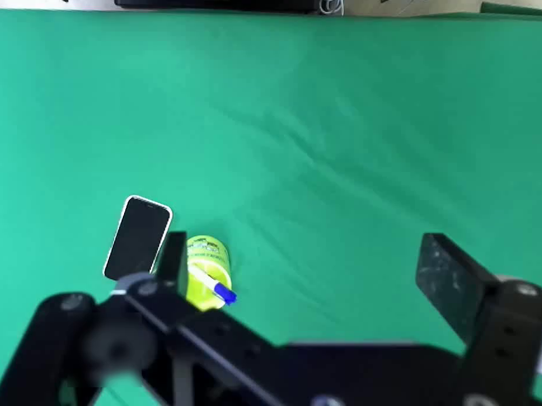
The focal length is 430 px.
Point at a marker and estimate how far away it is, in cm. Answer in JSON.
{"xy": [213, 285], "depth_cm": 61.5}
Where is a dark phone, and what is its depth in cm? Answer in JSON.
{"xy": [146, 214], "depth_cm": 67.3}
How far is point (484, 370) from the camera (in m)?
0.077
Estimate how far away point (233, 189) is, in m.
0.668
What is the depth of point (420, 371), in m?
0.088
